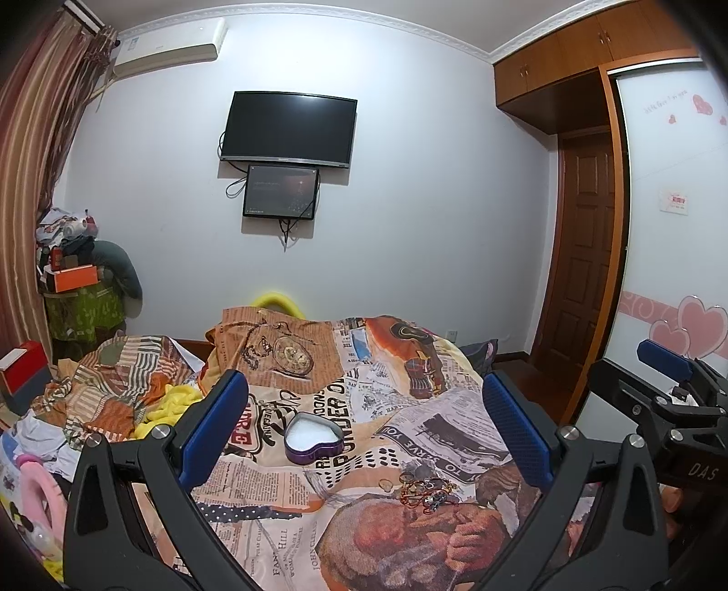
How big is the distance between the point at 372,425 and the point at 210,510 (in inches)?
12.65

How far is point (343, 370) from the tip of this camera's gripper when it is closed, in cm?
70.0

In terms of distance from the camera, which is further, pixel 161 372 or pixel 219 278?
pixel 219 278

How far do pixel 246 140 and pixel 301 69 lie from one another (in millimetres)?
593

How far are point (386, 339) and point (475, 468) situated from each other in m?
0.629

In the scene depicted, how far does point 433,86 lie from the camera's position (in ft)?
4.832

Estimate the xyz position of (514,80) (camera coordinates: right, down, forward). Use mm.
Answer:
(1052, -1505, 1330)

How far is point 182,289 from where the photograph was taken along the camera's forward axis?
4.608 ft

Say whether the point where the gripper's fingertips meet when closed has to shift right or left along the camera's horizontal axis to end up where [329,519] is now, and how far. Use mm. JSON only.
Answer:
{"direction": "left", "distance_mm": 41}

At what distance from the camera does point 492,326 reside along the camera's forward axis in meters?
2.013

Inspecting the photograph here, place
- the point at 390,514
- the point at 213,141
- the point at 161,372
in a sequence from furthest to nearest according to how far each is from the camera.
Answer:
the point at 213,141 → the point at 161,372 → the point at 390,514

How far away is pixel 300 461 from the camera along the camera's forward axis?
37.2cm

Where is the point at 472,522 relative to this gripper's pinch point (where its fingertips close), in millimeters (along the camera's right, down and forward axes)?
(116, 213, 78)

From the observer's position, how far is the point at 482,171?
1.694m

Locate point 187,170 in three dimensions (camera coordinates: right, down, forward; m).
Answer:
(-1.024, -0.703, 1.256)

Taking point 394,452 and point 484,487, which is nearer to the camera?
point 484,487

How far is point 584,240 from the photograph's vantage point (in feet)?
5.119

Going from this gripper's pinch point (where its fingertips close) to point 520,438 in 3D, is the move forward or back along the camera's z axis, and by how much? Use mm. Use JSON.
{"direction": "back", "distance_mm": 56}

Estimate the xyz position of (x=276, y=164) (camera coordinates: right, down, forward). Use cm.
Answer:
(-47.8, -69.2, 133.7)

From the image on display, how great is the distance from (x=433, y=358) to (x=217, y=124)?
1639 millimetres

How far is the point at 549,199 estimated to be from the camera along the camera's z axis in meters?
1.890

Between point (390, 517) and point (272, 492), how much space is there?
16.6 centimetres

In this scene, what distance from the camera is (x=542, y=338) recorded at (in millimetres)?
1971

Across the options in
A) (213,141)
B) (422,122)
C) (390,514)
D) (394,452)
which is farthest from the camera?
(422,122)

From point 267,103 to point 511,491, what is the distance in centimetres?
178.8

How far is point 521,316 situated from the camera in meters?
2.075

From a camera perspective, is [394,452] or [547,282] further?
[547,282]
